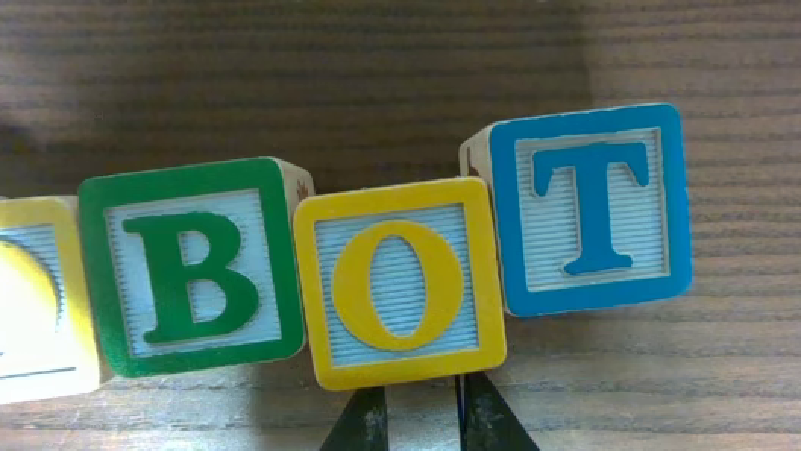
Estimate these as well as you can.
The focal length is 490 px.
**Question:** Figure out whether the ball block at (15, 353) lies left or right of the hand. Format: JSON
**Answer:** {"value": "left"}

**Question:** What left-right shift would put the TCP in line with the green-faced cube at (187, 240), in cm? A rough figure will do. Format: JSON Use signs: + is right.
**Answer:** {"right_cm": -3}

